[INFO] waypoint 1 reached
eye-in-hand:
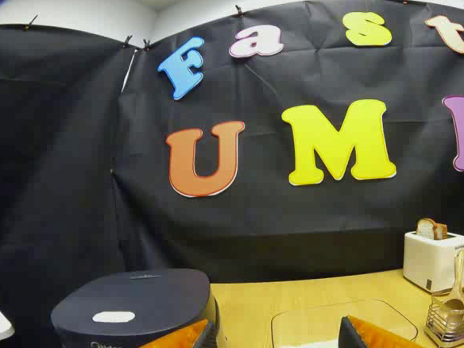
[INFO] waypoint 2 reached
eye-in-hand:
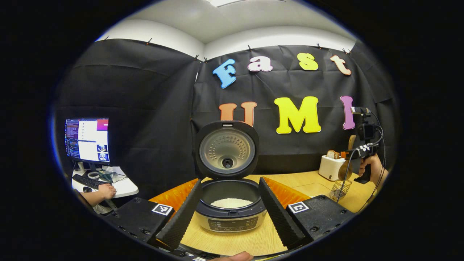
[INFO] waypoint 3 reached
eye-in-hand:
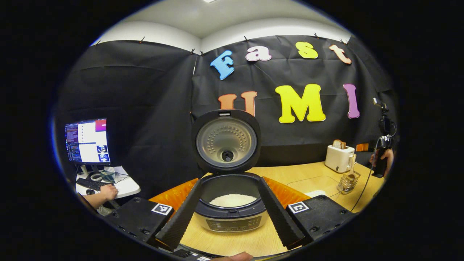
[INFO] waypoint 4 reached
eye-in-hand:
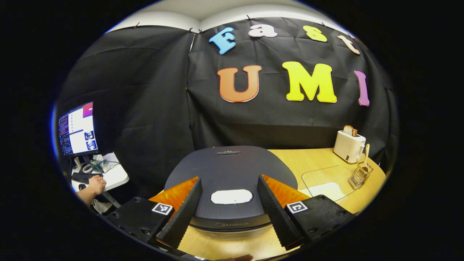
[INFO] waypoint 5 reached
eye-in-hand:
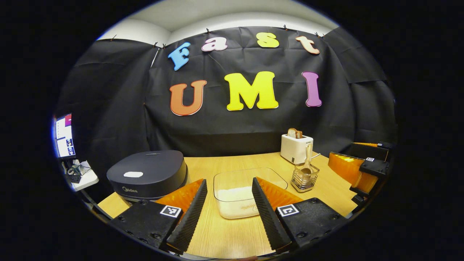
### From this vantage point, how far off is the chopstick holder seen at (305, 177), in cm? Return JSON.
{"estimate_cm": 27.8}

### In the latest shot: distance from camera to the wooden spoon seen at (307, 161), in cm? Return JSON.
{"estimate_cm": 32.3}

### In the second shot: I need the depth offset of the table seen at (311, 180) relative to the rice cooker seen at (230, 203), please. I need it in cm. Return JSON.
{"estimate_cm": 17.8}

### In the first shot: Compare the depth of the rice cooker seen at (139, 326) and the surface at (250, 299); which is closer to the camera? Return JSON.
{"estimate": "rice cooker seen at (139, 326)"}

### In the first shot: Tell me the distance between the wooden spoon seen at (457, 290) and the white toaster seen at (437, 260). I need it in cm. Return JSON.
{"estimate_cm": 17.9}

